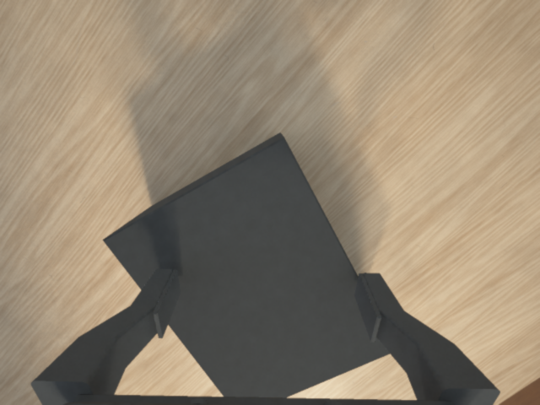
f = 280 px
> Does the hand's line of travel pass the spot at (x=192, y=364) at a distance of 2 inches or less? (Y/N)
N
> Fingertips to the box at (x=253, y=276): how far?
approx. 0.3 inches
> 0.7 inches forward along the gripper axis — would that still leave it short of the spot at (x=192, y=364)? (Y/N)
Y
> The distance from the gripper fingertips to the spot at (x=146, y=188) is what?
approx. 4.0 inches
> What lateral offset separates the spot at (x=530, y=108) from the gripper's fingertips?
right: 5.9 inches
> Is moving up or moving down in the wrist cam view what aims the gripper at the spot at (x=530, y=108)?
up
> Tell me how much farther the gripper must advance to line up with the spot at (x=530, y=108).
approx. 2.9 inches
